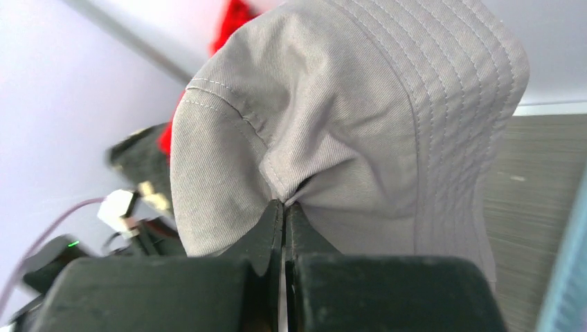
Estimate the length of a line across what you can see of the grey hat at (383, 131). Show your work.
True size ≈ 16.2 cm
Endpoints: (176, 114), (499, 142)
Size in the image = √((499 − 176)² + (142 − 114)²) = 324 px
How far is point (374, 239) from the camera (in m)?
0.151
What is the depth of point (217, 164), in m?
0.135
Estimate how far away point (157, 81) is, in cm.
84.1
